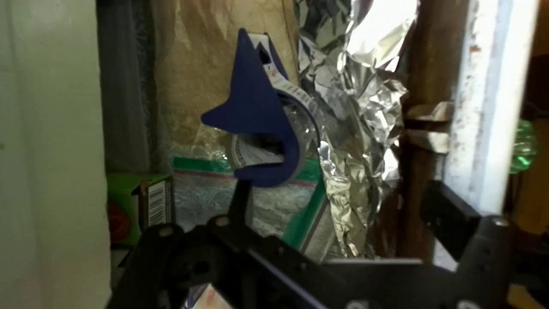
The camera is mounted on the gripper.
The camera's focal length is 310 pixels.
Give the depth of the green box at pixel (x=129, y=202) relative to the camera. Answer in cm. Around 21.2 cm
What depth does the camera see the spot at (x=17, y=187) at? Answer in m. Around 0.114 m
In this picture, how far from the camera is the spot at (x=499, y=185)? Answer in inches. Around 5.3 in
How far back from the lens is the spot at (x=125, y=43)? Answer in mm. Around 249 mm
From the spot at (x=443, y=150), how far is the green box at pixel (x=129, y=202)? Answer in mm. Around 191 mm
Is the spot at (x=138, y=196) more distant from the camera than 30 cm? No
